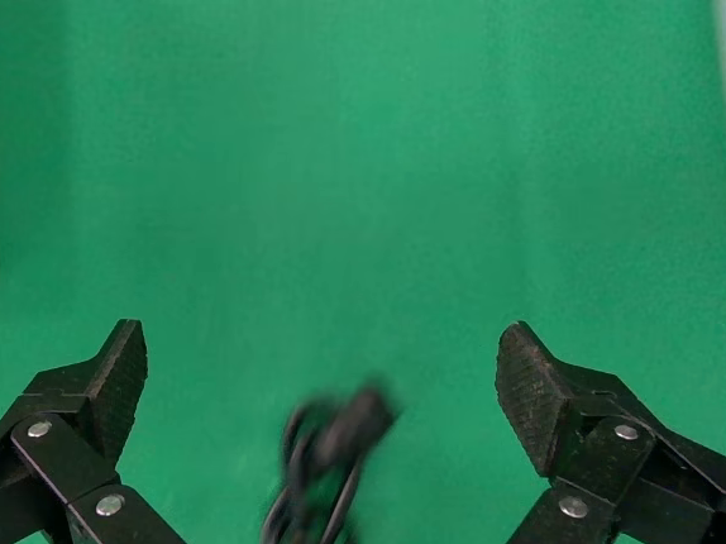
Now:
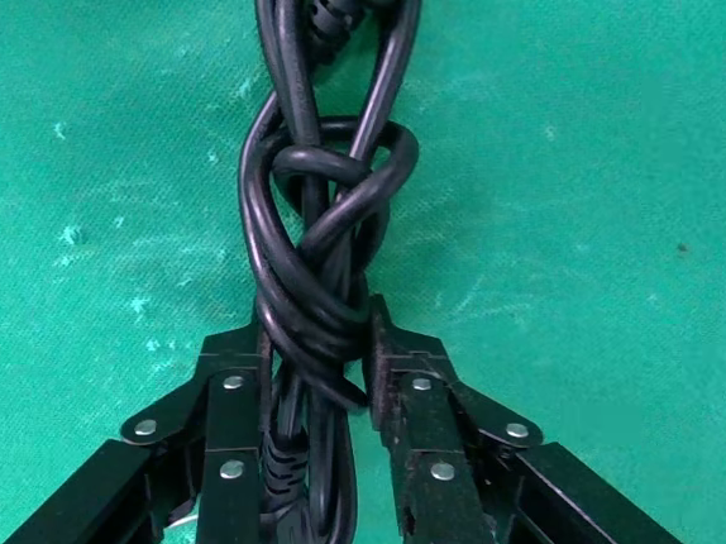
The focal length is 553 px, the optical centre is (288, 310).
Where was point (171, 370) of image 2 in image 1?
out of view
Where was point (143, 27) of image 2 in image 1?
[229, 441]
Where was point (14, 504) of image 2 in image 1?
out of view
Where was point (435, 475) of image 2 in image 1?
on the gripper
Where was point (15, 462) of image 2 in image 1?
out of view
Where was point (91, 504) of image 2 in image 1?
on the gripper
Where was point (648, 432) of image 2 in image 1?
out of view
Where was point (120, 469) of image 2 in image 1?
on the gripper
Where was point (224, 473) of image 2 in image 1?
on the gripper
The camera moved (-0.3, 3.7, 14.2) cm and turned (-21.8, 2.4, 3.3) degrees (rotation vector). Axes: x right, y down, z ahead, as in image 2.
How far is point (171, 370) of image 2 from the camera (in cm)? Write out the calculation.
In image 1: out of view, so can't triangulate
Depth by eye ~ 18.7 cm
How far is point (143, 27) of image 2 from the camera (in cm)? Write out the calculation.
In image 1: (229, 441)
Lens distortion: small
Corrected for the turn = (229, 441) rotated by (21.8, -2.4, -3.3) degrees = (208, 232)
Parallax in y = 232 - 27 = 205 px
Pixels from centre = 232 - 310 = -78 px
Depth = (focal length * move down - pixels from centre * move ahead) / parallax = (553 * 3.7 - (-78) * 14.2) / 205 = (2046.1 - (-1107.6)) / 205 = 3153.7 / 205 = 15.4 cm
